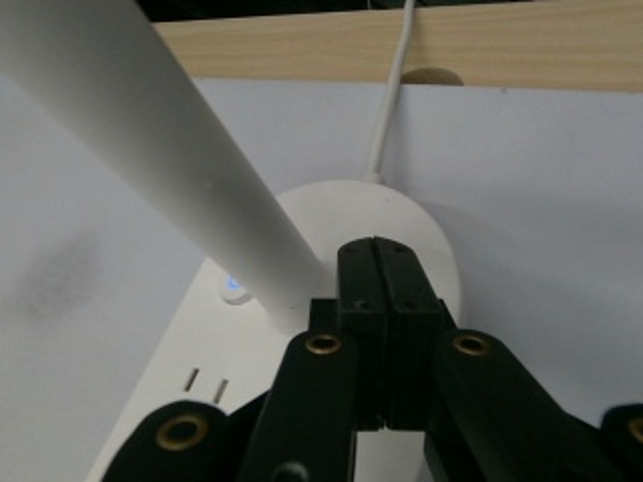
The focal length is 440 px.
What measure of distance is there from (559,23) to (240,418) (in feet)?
0.772

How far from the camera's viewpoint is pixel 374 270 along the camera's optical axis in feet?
0.294

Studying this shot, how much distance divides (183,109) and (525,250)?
127 mm

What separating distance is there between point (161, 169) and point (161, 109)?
1.1 centimetres

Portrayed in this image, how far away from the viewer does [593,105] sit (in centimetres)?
17.3

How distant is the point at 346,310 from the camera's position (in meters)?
0.075

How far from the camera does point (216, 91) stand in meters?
0.273

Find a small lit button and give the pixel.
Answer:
[234,292]

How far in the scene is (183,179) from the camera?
0.266 feet

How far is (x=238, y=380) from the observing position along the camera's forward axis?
13.4cm

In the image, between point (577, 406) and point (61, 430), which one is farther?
point (61, 430)

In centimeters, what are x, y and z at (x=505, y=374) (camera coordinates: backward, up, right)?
(-6.1, -1.9, 2.6)

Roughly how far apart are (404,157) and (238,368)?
0.114 meters

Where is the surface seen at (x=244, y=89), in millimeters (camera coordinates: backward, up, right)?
(-263, 92, -47)

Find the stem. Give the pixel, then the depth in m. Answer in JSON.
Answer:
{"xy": [123, 111], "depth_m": 0.069}

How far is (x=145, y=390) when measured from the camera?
0.145m

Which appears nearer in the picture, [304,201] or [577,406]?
[577,406]

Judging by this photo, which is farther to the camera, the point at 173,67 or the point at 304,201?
the point at 304,201

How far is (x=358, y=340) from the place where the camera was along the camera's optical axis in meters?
0.075
